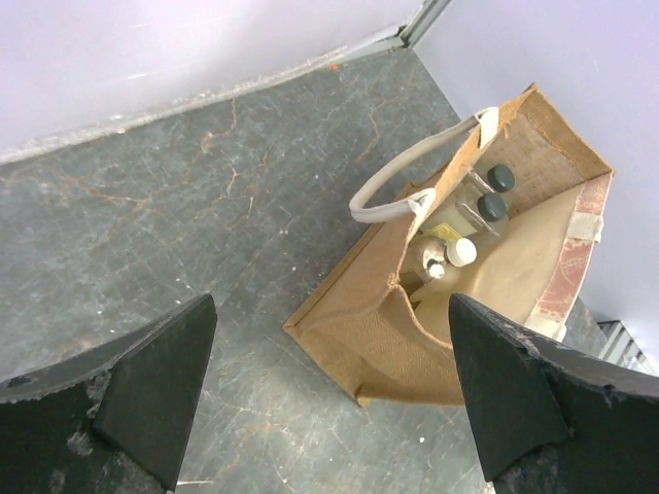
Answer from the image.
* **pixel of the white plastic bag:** Not in the image
